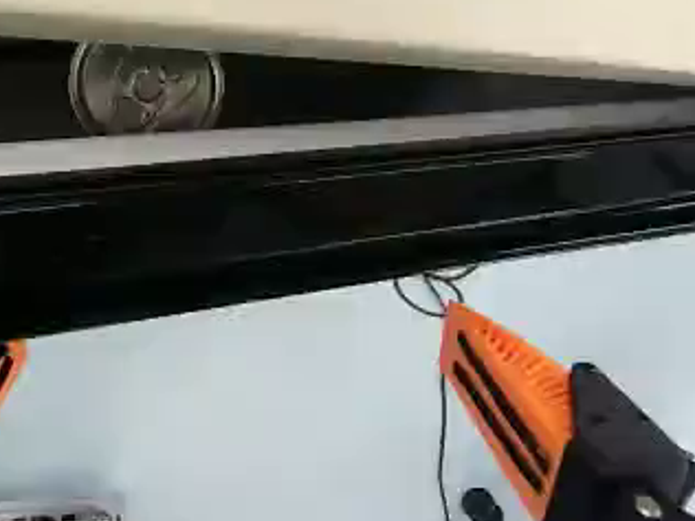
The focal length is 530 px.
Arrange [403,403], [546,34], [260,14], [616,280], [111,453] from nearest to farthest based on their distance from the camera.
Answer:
[260,14]
[546,34]
[111,453]
[403,403]
[616,280]

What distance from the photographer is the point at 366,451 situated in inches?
45.92

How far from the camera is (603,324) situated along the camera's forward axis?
1.412 m

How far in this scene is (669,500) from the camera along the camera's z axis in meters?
0.130

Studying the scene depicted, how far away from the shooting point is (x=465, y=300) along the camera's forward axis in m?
1.214

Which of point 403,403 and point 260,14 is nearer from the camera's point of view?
point 260,14

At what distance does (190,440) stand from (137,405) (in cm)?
12.5

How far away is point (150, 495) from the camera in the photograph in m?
0.957

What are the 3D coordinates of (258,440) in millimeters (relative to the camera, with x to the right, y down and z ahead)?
(-176, 345, 1043)

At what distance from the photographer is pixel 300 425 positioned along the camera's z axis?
1080 millimetres

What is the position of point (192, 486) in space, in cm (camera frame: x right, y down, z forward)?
(-29.2, 42.2, 99.3)

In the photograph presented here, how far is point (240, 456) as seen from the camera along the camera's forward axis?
1.030 m

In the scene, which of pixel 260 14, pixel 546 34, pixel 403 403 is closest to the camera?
pixel 260 14

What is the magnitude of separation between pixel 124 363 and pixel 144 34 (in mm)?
886

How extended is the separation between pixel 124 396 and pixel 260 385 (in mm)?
256

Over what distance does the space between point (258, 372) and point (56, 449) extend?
38.0cm

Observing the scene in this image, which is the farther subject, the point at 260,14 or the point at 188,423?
the point at 188,423

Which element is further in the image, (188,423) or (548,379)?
(188,423)

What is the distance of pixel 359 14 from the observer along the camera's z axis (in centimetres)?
12.5

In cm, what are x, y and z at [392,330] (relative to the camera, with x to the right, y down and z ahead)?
(8.3, 14.0, 114.4)

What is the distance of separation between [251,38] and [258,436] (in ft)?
3.330

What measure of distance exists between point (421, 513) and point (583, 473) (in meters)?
1.241

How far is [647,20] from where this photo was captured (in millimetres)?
163
